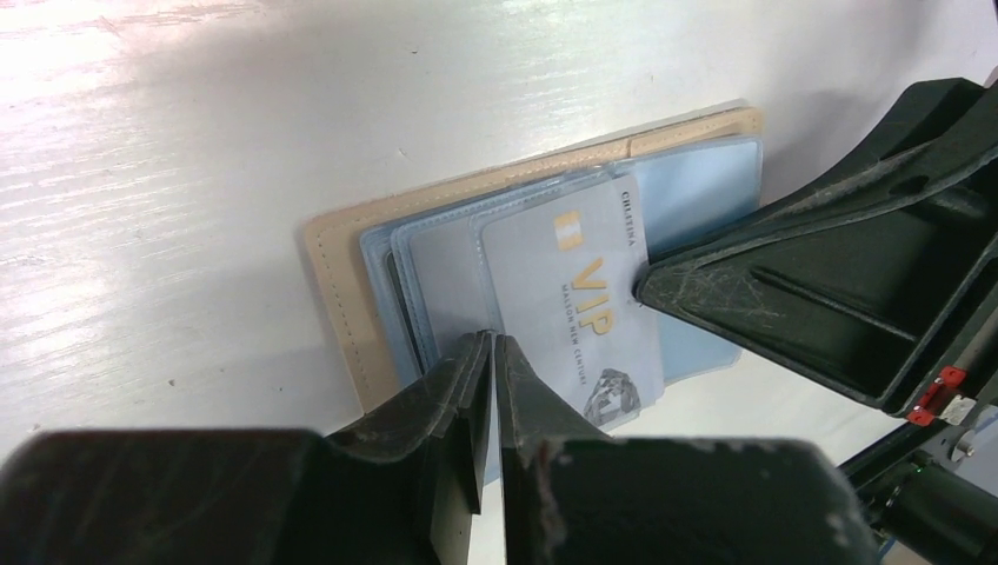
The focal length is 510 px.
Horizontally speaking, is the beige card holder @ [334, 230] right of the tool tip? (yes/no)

No

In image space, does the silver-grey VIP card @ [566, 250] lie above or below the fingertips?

Above

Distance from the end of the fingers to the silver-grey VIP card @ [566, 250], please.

Roughly 36 mm

